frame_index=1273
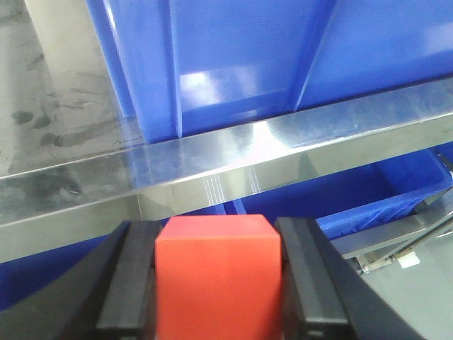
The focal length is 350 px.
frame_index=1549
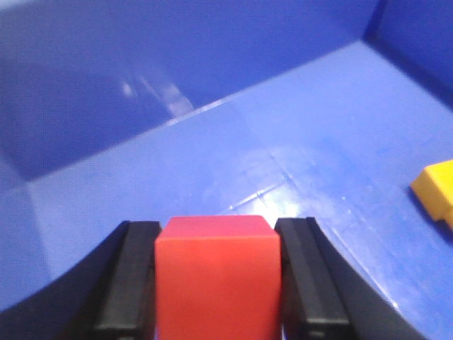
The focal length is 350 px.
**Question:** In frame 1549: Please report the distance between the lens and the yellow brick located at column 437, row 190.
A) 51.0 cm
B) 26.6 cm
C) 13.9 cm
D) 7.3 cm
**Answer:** B

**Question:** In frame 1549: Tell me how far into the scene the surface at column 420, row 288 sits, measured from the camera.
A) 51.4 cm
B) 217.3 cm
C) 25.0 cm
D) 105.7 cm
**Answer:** C

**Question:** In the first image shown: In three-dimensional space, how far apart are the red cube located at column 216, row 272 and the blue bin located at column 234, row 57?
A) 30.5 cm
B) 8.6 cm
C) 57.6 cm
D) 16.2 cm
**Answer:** D

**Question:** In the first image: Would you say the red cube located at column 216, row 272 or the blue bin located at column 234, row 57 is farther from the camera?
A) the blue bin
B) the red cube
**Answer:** A

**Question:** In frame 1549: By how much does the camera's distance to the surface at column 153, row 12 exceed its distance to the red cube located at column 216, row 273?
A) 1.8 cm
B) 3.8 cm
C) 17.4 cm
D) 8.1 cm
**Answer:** C

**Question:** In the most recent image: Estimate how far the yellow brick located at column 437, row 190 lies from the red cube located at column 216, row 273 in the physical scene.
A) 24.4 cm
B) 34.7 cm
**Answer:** A

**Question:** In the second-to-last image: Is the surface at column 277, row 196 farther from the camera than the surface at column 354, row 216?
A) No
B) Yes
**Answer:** B

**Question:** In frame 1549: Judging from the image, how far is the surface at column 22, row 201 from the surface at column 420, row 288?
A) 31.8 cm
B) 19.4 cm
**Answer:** A

